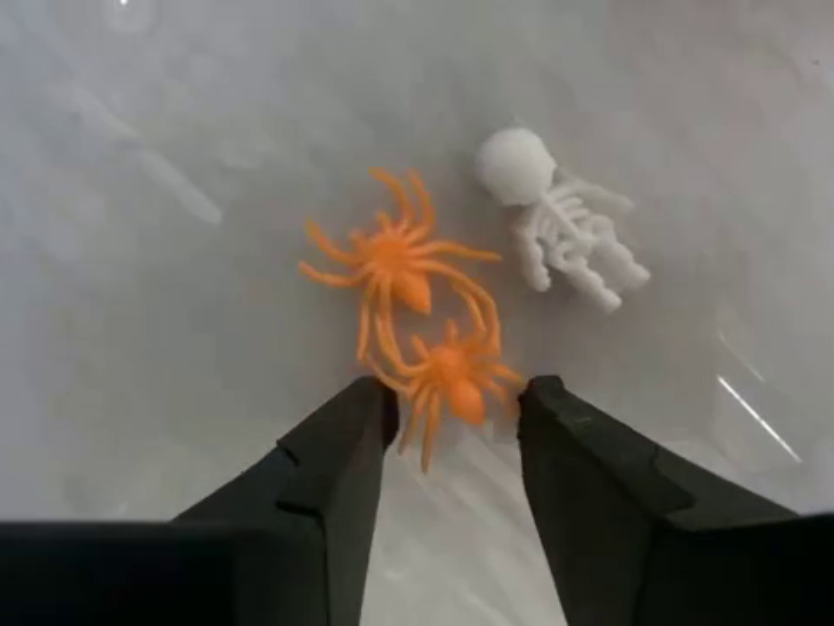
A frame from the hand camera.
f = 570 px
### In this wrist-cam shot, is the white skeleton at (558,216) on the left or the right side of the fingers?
It's right for the white skeleton at (558,216).

